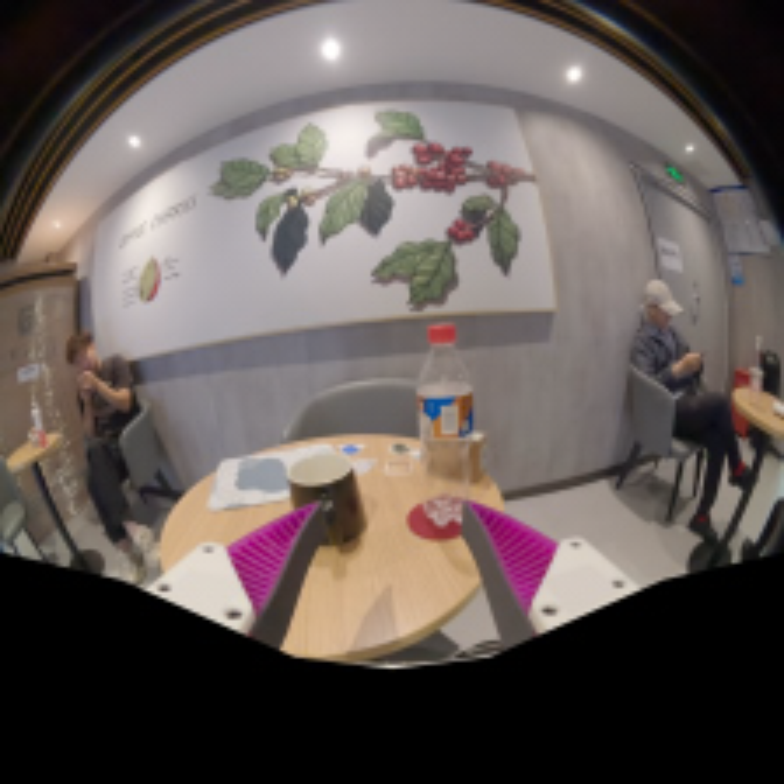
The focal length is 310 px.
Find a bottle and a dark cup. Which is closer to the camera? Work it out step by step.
Bottle: at (446, 393), depth ≈ 30.7 cm
Dark cup: at (327, 481), depth ≈ 34.3 cm
Compare the depths: 30.7 < 34.3
Closer to the camera: bottle
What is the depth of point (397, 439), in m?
0.695
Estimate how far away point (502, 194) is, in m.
1.168
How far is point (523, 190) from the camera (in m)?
1.155
